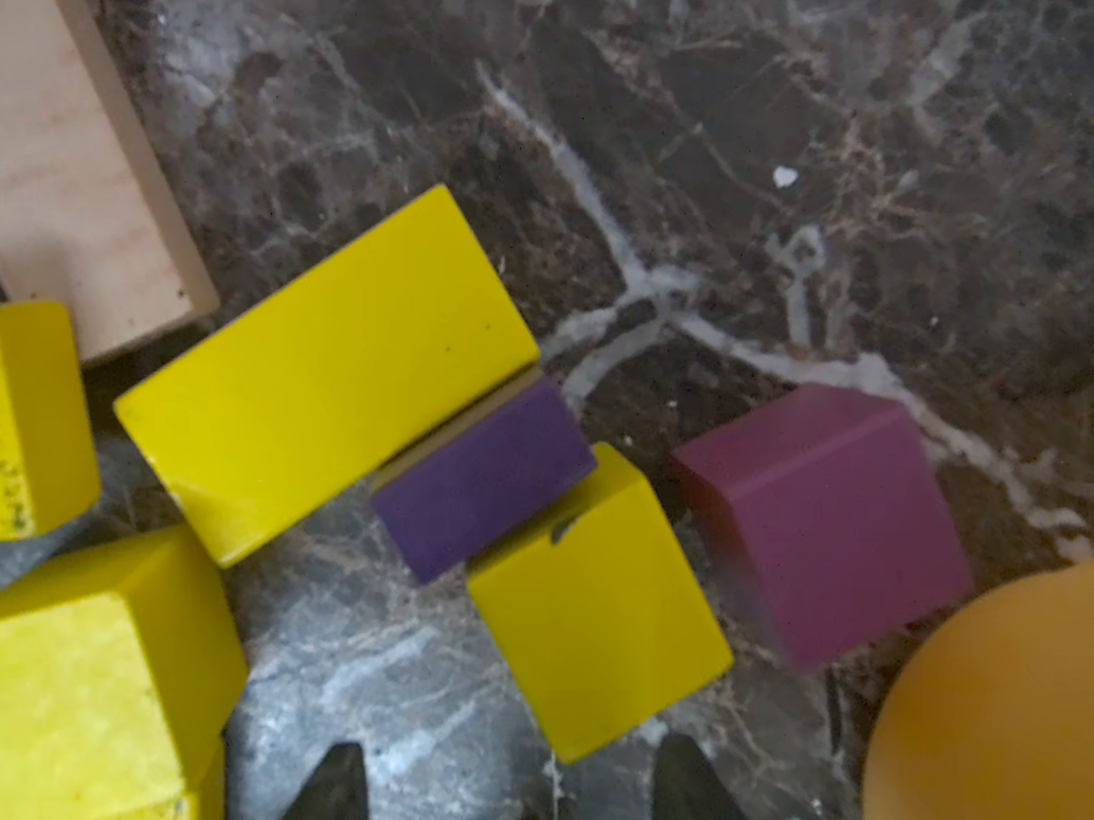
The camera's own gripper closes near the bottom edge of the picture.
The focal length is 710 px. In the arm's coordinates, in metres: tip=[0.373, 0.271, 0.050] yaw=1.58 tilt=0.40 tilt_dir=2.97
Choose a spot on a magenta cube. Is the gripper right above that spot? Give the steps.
Magenta cube: at (823, 522)
Going straight down, the gripper lands at: (497, 648)
Error right in the picture ≈ 0.046 m
Error up in the picture ≈ 0.030 m
Picture right, in the arm's axes = (cos(yaw), sin(yaw)) = (cos(1.58), sin(1.58)) = (-0.009, 1.000)
Picture up, in the arm's axes = (-sin(yaw), cos(yaw)) = (-1.000, -0.009)
Move = error right × picture right + error up × picture up = 0.046 × (-0.009, 1.000) + 0.030 × (-1.000, -0.009) = (-0.030, 0.046) m
New position = tip + move = (0.373, 0.271) + (-0.030, 0.046) = (0.343, 0.317) m
Length of the move = √((-0.030)² + 0.046²) = 0.055 m
Lined up (within 0.02 m)? 0.055 ≥ 0.02, so no
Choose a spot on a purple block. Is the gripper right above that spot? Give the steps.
Purple block: at (481, 478)
Going straight down, the gripper lands at: (497, 648)
Error right in the picture ≈ -0.004 m
Error up in the picture ≈ 0.036 m
Picture right, in the arm's axes = (cos(yaw), sin(yaw)) = (cos(1.58), sin(1.58)) = (-0.009, 1.000)
Picture up, in the arm's axes = (-sin(yaw), cos(yaw)) = (-1.000, -0.009)
Move = error right × picture right + error up × picture up = -0.004 × (-0.009, 1.000) + 0.036 × (-1.000, -0.009) = (-0.036, -0.004) m
New position = tip + move = (0.373, 0.271) + (-0.036, -0.004) = (0.337, 0.267) m
Length of the move = √((-0.036)² + (-0.004)²) = 0.036 m
Lined up (within 0.02 m)? 0.036 ≥ 0.02, so no
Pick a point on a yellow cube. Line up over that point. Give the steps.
Yellow cube: at (595, 610)
Going straight down, the gripper lands at: (497, 648)
Error right in the picture ≈ 0.013 m
Error up in the picture ≈ 0.018 m
Picture right, in the arm's axes = (cos(yaw), sin(yaw)) = (cos(1.58), sin(1.58)) = (-0.009, 1.000)
Picture up, in the arm's axes = (-sin(yaw), cos(yaw)) = (-1.000, -0.009)
Move = error right × picture right + error up × picture up = 0.013 × (-0.009, 1.000) + 0.018 × (-1.000, -0.009) = (-0.018, 0.013) m
New position = tip + move = (0.373, 0.271) + (-0.018, 0.013) = (0.355, 0.284) m
Length of the move = √((-0.018)² + 0.013²) = 0.022 m
Already lined up (within 0.02 m)? 0.022 ≥ 0.02, so no
